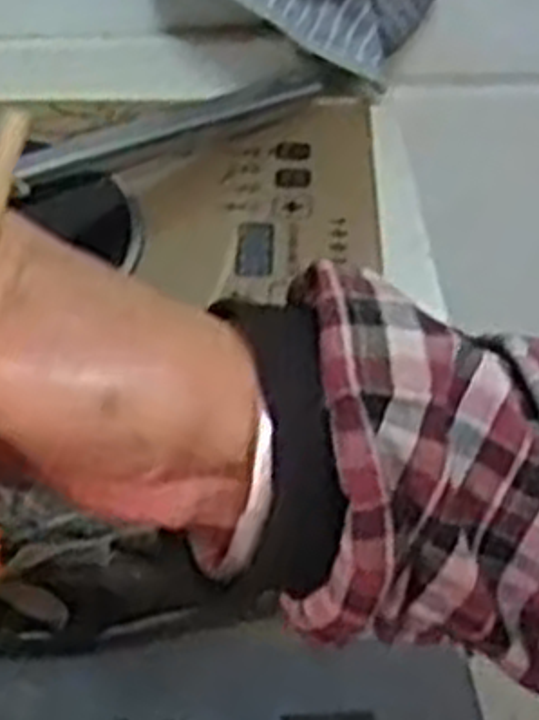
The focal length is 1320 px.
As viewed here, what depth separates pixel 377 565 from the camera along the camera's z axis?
0.312m

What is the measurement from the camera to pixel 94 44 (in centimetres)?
101.1

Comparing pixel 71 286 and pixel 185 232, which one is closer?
pixel 71 286

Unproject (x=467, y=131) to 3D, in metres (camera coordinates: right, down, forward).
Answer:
(0.163, -0.189, 1.090)

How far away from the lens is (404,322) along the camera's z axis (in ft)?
1.029

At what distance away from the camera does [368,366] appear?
303mm

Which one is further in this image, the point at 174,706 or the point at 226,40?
the point at 226,40

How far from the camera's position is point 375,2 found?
938mm

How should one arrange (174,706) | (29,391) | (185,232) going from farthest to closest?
(185,232) → (174,706) → (29,391)

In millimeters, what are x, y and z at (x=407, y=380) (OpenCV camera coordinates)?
(31, 4, 305)

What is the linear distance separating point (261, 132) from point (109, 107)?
116mm

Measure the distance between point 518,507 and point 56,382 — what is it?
114 millimetres

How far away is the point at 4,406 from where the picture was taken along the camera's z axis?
292 mm

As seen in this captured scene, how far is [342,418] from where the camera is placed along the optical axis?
301 mm

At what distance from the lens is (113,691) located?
19.09 inches

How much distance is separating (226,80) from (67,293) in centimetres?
74.8

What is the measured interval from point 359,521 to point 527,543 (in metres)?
0.048

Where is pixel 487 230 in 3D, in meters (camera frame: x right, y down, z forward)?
(0.191, -0.115, 1.176)

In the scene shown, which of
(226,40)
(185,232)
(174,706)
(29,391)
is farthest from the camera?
(226,40)

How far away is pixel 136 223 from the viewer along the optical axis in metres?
0.743

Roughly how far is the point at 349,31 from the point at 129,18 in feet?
0.590

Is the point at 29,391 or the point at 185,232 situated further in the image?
the point at 185,232

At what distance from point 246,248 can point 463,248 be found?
0.524 metres
